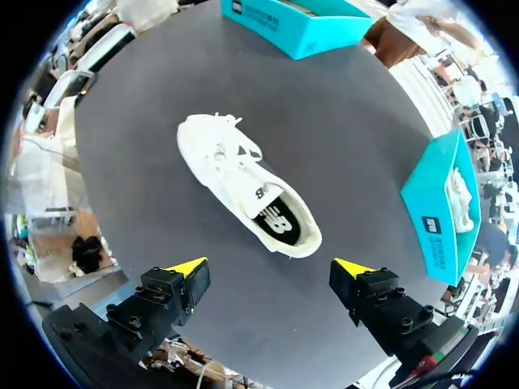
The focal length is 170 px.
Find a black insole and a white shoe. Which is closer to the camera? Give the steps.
Black insole: pixel (276, 219), depth ≈ 26.3 cm
White shoe: pixel (224, 160), depth ≈ 21.5 cm
Compare the depths: 21.5 < 26.3
Closer to the camera: white shoe
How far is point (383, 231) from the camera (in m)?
0.329
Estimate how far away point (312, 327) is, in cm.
30.9
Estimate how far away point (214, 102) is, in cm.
29.4
